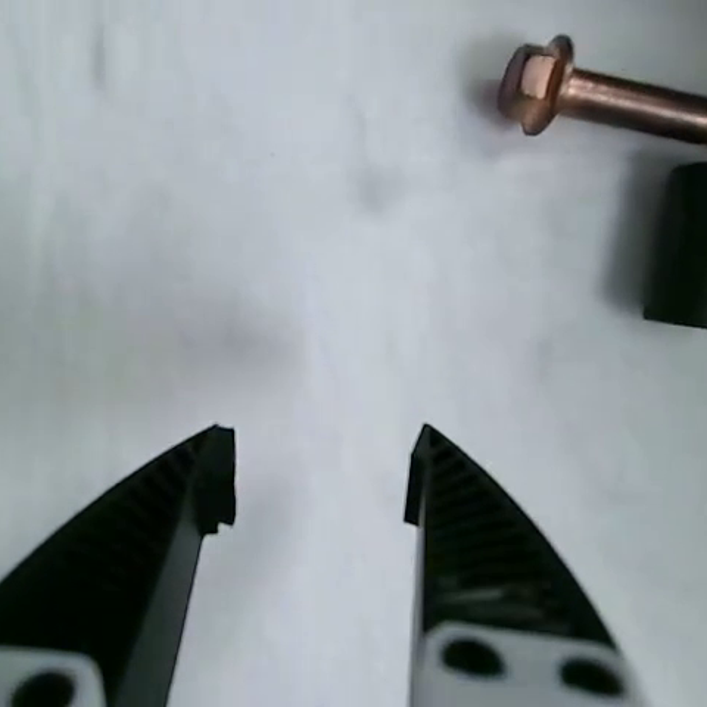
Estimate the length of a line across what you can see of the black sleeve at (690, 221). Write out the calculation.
Actual size ≈ 3.5 cm
Edge pixels: (690, 164), (690, 326)
Size in pixels = 326 - 164 = 162 px
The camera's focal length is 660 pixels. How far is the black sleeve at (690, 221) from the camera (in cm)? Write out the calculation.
Depth = focal length * actual size / size in pixels = 660 * 3.5 / 162 = 14.3 cm
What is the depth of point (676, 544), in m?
0.16
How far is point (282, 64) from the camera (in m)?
0.16
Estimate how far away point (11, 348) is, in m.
0.17
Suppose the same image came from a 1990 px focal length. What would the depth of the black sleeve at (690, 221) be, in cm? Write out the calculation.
Depth = focal length * actual size / size in pixels = 1990 * 3.5 / 162 = 43.0 cm
